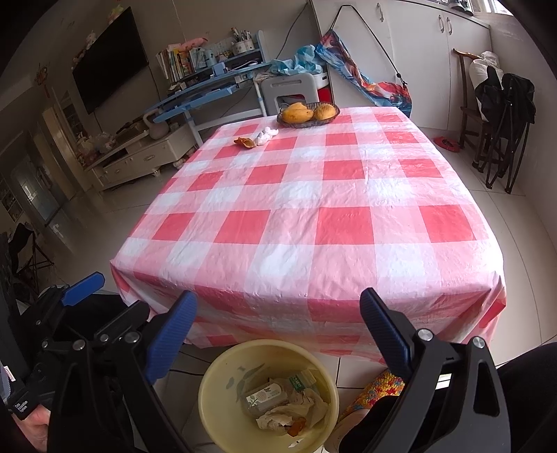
Which is at less depth: pixel 438,297 or the fruit basket at 308,113? Answer in a sentence.
Answer: Pixel 438,297 sits closer.
I want to know how far the fruit basket at 308,113 is from pixel 228,235. Give it in cm. Tell me briefly.
Answer: About 33cm.
Please tell me the depth of the crumpled tissue at 265,135 as seen from the camera. Give it in cm. Tell me briefly.
Answer: Around 38cm.
